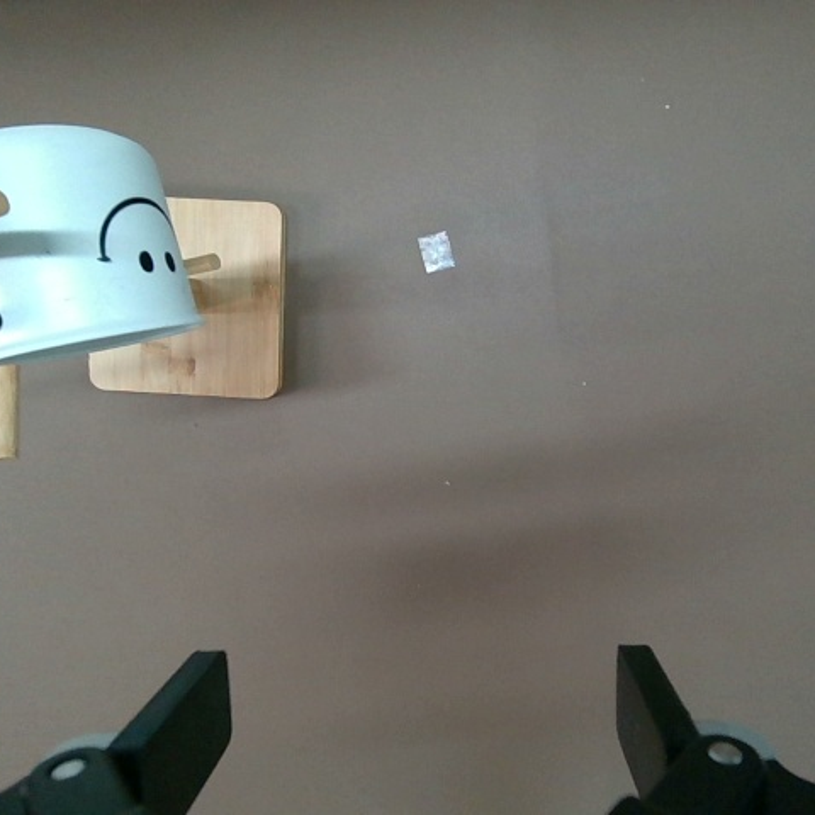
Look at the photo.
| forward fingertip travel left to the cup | 4.4 inches. |
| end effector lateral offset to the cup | Left 5.9 inches. |
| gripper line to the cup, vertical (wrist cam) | Up 4.4 inches. |
